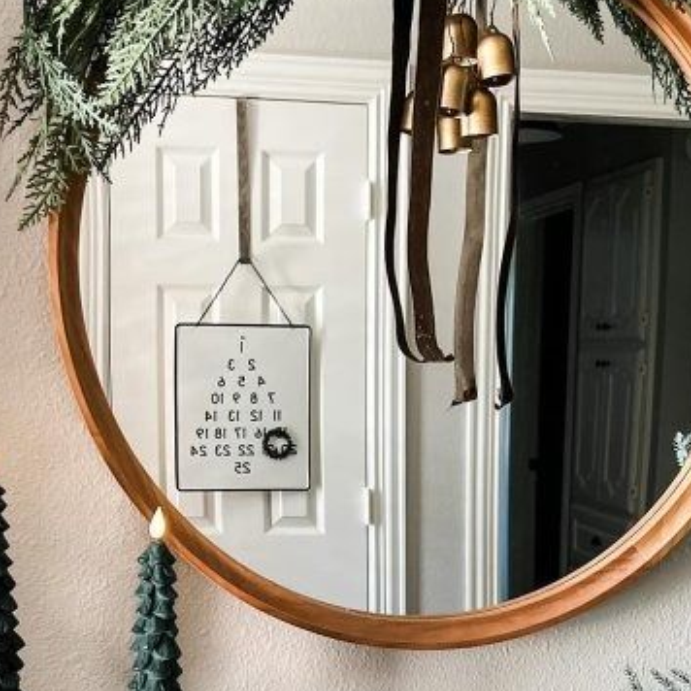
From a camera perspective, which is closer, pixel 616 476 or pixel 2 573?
pixel 2 573

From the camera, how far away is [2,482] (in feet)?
4.29

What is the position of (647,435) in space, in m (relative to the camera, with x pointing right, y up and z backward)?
(0.31, -0.09, -1.41)

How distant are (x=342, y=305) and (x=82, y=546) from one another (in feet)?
1.10

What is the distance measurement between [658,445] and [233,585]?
0.46m

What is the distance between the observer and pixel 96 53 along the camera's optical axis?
1242 millimetres

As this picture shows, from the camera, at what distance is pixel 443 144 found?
1.34 m

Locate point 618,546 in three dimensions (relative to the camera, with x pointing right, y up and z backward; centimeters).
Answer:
(28, -20, -141)

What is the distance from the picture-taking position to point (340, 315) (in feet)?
4.38

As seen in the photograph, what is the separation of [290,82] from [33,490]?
448 mm

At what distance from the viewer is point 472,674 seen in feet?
4.61

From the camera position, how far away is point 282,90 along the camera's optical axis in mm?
1329

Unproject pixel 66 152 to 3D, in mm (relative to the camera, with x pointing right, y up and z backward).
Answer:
(-237, 164, -1230)

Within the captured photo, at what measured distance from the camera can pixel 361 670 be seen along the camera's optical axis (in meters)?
1.38

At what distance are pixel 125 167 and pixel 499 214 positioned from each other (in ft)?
1.17

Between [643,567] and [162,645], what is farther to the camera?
[643,567]

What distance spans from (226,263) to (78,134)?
0.18m

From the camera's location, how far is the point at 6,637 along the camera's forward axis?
3.90ft

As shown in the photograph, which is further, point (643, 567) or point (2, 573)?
point (643, 567)

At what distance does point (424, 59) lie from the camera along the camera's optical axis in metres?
1.24

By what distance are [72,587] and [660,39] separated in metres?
0.78
